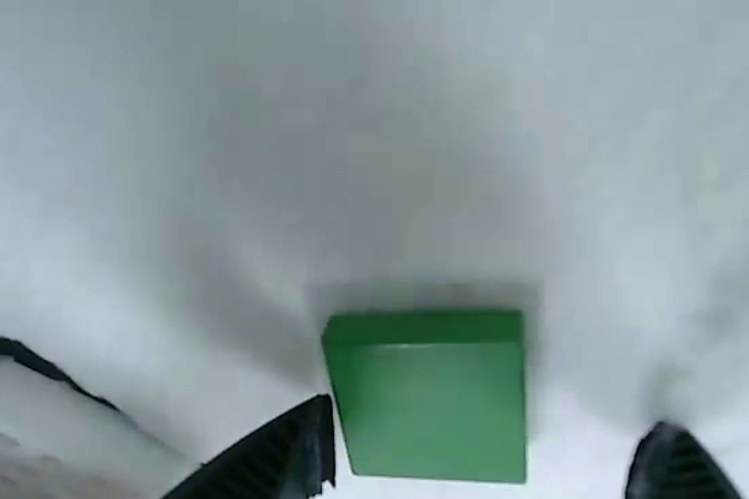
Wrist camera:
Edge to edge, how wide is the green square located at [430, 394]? 3.5 cm.
